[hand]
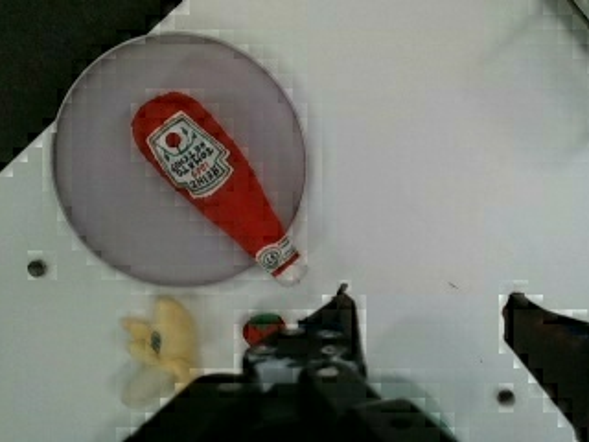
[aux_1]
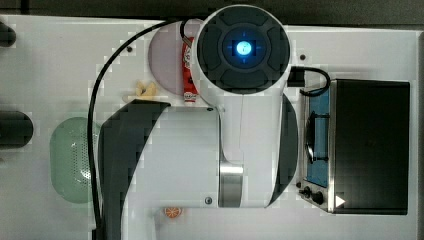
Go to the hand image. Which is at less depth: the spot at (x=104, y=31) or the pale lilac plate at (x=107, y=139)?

pale lilac plate at (x=107, y=139)

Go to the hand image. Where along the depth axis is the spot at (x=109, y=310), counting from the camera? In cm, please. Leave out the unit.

57.4

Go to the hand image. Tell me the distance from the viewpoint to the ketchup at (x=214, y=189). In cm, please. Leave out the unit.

51.7

